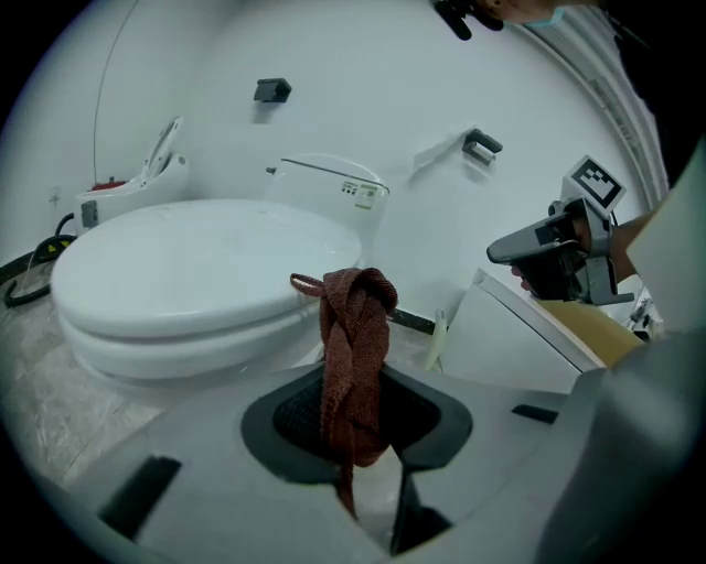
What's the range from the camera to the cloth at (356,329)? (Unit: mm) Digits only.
99
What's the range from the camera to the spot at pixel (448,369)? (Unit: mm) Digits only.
662
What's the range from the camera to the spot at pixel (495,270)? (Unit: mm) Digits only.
800
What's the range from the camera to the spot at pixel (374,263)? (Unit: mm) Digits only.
882
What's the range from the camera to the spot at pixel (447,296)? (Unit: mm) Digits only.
897
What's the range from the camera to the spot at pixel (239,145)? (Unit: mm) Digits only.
706
